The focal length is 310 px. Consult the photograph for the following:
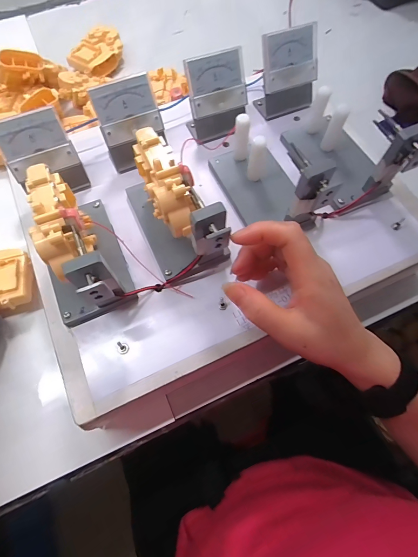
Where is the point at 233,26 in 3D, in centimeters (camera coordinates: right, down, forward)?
(4.6, -48.2, 58.7)

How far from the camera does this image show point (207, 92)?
1.104 feet

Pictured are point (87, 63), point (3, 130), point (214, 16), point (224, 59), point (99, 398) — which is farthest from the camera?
point (214, 16)

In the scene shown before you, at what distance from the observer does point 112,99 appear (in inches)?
12.17

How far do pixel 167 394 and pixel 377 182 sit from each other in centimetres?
31.0

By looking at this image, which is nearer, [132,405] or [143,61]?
[132,405]

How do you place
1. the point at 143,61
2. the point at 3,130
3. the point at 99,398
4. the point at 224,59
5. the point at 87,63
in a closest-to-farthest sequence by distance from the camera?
the point at 99,398 → the point at 3,130 → the point at 224,59 → the point at 87,63 → the point at 143,61

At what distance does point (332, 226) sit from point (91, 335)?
0.26 m

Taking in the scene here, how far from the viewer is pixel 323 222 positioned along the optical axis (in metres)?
0.33

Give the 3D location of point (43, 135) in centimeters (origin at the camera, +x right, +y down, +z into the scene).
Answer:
(-16.1, -13.9, 29.9)

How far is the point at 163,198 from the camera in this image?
24.6 cm

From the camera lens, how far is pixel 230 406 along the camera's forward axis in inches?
24.03

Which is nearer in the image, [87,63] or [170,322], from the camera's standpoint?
[170,322]

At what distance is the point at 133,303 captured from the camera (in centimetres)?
29.1

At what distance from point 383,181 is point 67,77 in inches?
17.73

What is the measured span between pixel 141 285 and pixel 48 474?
20.3 centimetres

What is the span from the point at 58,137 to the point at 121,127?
2.54 inches

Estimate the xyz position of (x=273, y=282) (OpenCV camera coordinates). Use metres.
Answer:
(0.062, 0.004, 0.294)

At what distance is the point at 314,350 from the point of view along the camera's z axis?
23.5cm

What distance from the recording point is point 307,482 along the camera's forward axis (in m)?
0.32

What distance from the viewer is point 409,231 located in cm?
32.4
